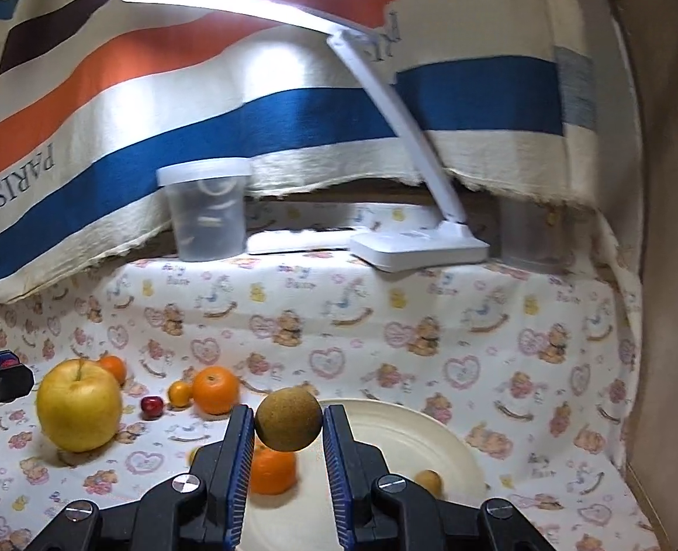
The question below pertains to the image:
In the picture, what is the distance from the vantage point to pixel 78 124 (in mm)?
305

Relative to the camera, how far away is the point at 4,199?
1.024ft

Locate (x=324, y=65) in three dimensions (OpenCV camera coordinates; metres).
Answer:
(-0.007, -0.229, 0.341)

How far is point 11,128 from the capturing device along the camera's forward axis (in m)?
0.289

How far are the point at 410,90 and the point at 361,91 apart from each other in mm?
101

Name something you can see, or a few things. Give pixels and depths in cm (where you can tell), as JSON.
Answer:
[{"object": "smaller orange fruit", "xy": [180, 394], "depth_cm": 32.7}, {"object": "big yellow apple", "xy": [79, 405], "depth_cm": 22.3}, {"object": "cream plate", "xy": [422, 430], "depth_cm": 28.1}, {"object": "printed cloth", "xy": [405, 331], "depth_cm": 32.8}, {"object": "small tan fruit", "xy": [428, 479]}, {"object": "orange mandarin", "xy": [272, 470], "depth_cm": 21.2}]

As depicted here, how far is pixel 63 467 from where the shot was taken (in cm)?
21.1

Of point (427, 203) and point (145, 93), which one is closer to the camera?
point (145, 93)

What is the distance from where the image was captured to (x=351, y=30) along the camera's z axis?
0.872 feet

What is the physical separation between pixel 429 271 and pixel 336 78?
232mm

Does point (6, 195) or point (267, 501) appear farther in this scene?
point (6, 195)

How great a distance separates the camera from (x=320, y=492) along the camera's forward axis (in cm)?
22.4

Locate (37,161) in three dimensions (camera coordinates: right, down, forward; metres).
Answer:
(-0.369, -0.163, 0.318)

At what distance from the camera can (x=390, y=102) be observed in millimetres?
297

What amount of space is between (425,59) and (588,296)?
268 millimetres

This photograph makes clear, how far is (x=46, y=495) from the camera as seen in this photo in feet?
0.567

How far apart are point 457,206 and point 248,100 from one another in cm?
24.6

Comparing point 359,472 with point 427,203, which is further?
point 427,203
